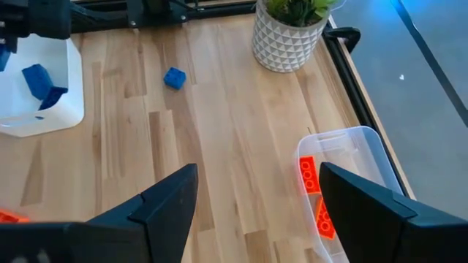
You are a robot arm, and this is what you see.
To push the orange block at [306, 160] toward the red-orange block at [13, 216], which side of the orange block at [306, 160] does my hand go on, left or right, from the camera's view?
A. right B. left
A. right
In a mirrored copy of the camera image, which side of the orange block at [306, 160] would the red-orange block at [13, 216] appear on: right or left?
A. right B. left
A. right
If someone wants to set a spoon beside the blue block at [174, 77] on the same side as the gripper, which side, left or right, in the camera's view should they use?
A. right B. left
A. right
